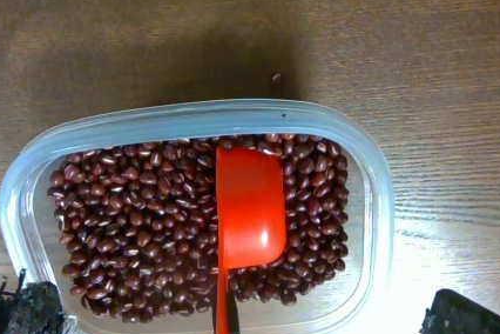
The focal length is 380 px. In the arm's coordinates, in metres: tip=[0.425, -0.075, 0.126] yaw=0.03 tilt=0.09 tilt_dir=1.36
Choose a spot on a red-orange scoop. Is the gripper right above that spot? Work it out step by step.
Red-orange scoop: pixel (248, 171)
Going straight down, the gripper lands at: (246, 195)
Error right in the image ≈ 0.001 m
Error up in the image ≈ 0.008 m
Image right, in the arm's axes = (cos(yaw), sin(yaw)) = (cos(0.03), sin(0.03)) = (1.000, 0.030)
Image up, in the arm's axes = (-sin(yaw), cos(yaw)) = (-0.030, 1.000)
Move = error right × image right + error up × image up = 0.001 × (1.000, 0.030) + 0.008 × (-0.030, 1.000) = (0.001, 0.008) m
Target = tip + move = (0.425, -0.075) + (0.001, 0.008) = (0.426, -0.067) m
Distance to move = √(0.001² + 0.008²) = 0.008 m
Lined up (within 0.02 m)? 0.008 < 0.02, so yes
